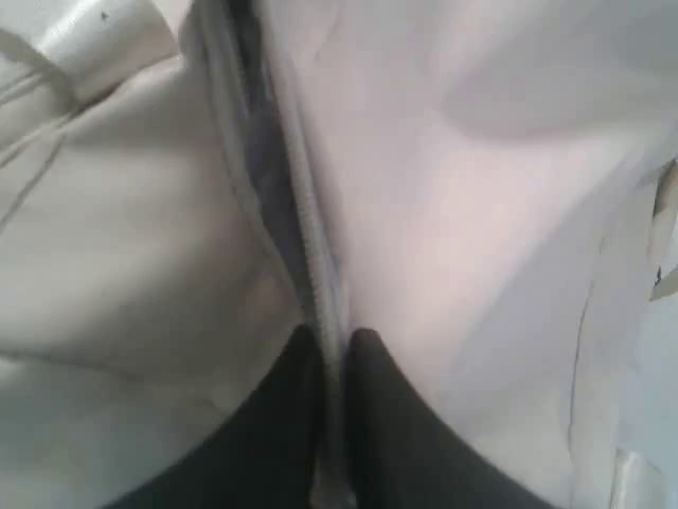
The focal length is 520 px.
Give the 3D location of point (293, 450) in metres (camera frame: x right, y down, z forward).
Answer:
(-0.006, 0.030, 0.073)

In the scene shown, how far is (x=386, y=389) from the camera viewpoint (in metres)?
0.090

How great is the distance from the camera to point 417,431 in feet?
0.256

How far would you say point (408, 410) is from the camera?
84mm

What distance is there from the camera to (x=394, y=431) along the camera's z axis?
0.078 metres

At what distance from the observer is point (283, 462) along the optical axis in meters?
0.068

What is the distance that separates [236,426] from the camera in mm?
77

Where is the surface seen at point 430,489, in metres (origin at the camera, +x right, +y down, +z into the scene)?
(0.011, 0.031, 0.063)

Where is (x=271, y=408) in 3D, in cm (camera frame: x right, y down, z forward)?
(-1.0, 2.8, 8.3)

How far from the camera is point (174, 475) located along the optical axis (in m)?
0.064

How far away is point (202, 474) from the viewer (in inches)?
2.52

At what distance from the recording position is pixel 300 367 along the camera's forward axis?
9.6cm
